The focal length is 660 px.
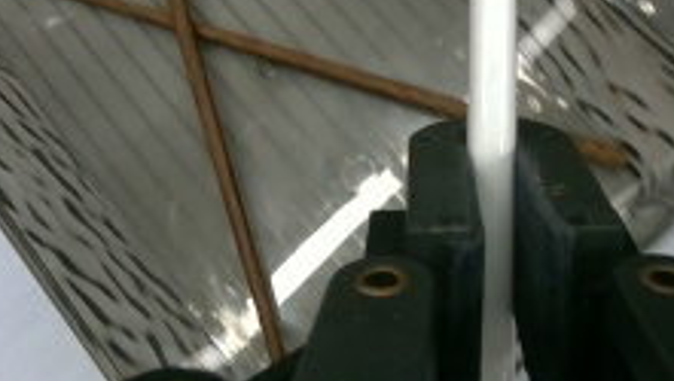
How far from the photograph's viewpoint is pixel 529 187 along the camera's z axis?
8.7 centimetres

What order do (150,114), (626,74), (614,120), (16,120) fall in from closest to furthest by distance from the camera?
1. (626,74)
2. (614,120)
3. (16,120)
4. (150,114)

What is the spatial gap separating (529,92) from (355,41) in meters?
0.068

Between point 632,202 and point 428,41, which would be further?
point 428,41

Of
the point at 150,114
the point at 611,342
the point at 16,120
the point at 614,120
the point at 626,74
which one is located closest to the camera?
the point at 611,342

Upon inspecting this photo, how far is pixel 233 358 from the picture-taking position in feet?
0.770

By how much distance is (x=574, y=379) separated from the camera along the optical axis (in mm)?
77

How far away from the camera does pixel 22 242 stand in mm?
177

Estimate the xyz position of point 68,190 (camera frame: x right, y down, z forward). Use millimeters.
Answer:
(-86, -1, 229)

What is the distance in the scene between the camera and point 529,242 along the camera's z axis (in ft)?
0.284

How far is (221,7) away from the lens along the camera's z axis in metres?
0.258

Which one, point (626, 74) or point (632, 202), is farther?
point (632, 202)

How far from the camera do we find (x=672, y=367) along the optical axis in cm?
5.5

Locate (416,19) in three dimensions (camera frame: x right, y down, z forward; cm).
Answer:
(3.0, -6.4, 24.4)

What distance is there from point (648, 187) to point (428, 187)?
0.158 metres

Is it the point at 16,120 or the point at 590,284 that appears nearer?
the point at 590,284

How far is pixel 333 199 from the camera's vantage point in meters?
0.238

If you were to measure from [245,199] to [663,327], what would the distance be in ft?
0.637

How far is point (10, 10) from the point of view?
10.82 inches

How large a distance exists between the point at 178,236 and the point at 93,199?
3.1 centimetres

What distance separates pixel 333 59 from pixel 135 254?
97 millimetres

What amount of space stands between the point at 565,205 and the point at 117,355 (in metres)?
0.134

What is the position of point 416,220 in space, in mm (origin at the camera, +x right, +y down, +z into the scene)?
(10, 4, 81)
